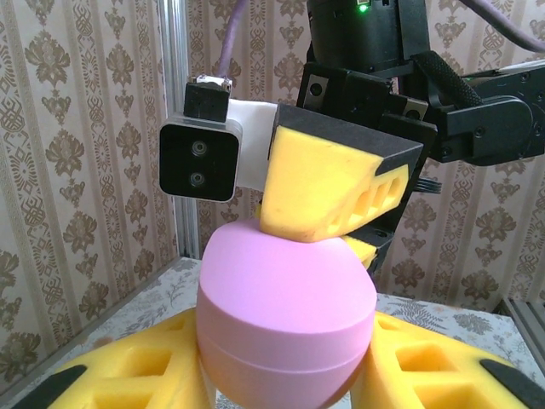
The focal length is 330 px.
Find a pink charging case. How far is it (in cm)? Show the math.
Position in the image: (286, 307)
Opposite edges: (197, 306), (371, 332)
Size in pixels = √((371 - 197)² + (332 - 306)²) = 176 px
True size ≈ 3.6 cm
Depth = focal length · true size / size in pixels = 330 · 3.6 / 176 = 6.8 cm
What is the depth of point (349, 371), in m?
0.067
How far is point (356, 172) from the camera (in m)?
0.089
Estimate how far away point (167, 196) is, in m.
0.788
